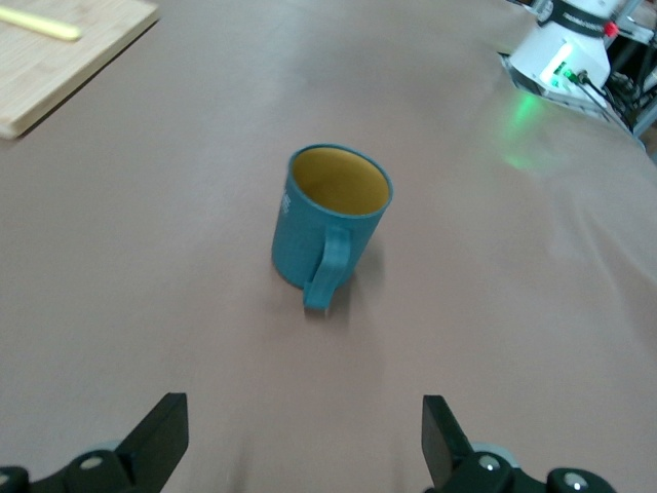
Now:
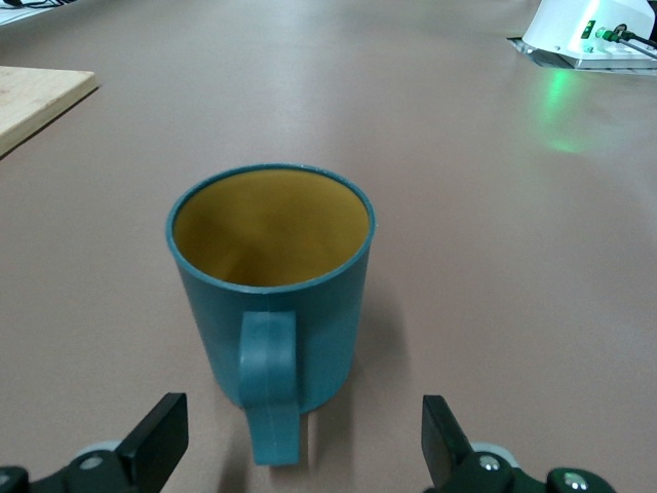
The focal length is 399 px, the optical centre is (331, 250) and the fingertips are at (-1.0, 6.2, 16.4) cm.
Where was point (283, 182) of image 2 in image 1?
[342, 157]
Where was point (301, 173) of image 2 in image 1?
[353, 154]
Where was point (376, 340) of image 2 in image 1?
[367, 261]
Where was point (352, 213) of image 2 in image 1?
[379, 185]
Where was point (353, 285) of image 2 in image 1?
[372, 225]
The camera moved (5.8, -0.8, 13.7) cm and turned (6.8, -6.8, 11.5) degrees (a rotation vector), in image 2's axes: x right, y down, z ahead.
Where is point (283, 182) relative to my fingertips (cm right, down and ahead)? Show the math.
In image 1: (342, 157)
Lens distortion: small
Without the rotation = (342, 157) rotated by (-6.8, 6.8, -11.5) degrees = (375, 200)
Parallax in x = 375 − 283 = 92 px
Pixels from centre = 375 − 331 = 44 px
Depth = (focal length × move right − pixels from centre × move ahead) / parallax = (399 × 5.8 − 44 × 13.7) / 92 = (2314.2 − 602.8) / 92 = 1711.4 / 92 = 18.6 cm
Right of the camera = (x − centre x) × depth / focal length = (283 − 331) × 18.6 / 399 = -2.2 cm
Down from the camera = (y − centre y) × depth / focal length = (182 − 250) × 18.6 / 399 = -3.2 cm
Offset = (right, down, depth) − fingertips = (-2.2, -3.2, 18.6) − (-1.0, 6.2, 16.4) = (-1.2, -9.4, 2.2) cm
Is that point where the fingertips would close? no
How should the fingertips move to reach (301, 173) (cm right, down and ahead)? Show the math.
In image 1: (353, 154)
Lens distortion: small
Without the rotation = (353, 154) rotated by (-6.8, 6.8, -11.5) degrees = (385, 195)
Parallax in x = 385 − 301 = 84 px
Pixels from centre = 385 − 331 = 54 px
Depth = (focal length × move right − pixels from centre × move ahead) / parallax = (399 × 5.8 − 54 × 13.7) / 84 = (2314.2 − 739.8) / 84 = 1574.4 / 84 = 18.7 cm
Right of the camera = (x − centre x) × depth / focal length = (301 − 331) × 18.7 / 399 = -1.4 cm
Down from the camera = (y − centre y) × depth / focal length = (173 − 250) × 18.7 / 399 = -3.6 cm
Offset = (right, down, depth) − fingertips = (-1.4, -3.6, 18.7) − (-1.0, 6.2, 16.4) = (-0.4, -9.8, 2.3) cm
Is that point where the fingertips would close? no
